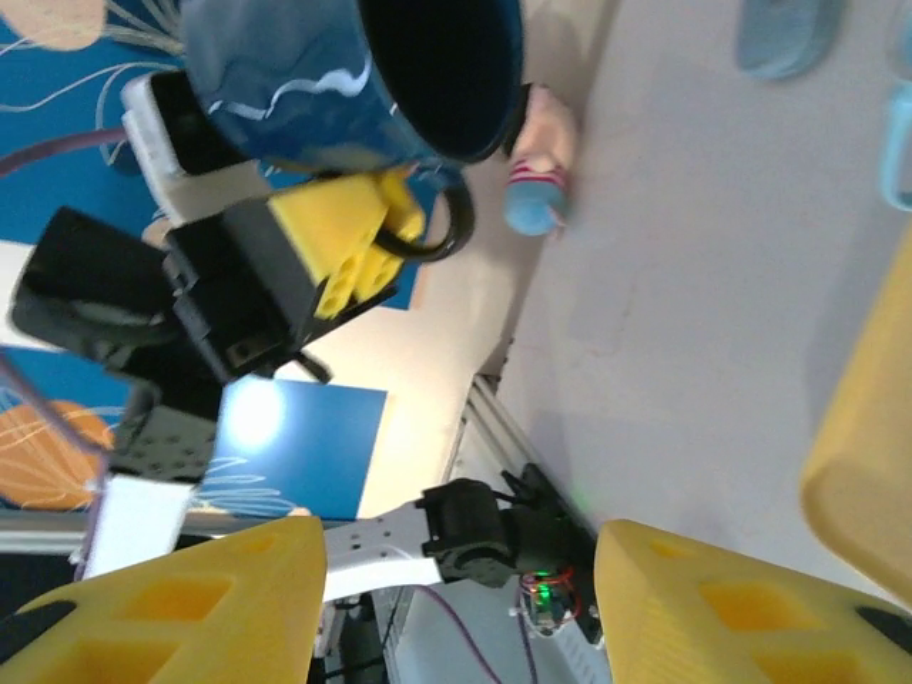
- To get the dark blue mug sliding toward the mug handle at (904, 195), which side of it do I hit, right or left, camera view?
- left
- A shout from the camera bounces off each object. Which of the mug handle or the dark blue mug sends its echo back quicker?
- the dark blue mug
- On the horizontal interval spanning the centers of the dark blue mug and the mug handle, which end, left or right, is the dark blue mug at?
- left
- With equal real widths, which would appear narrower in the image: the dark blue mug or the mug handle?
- the mug handle
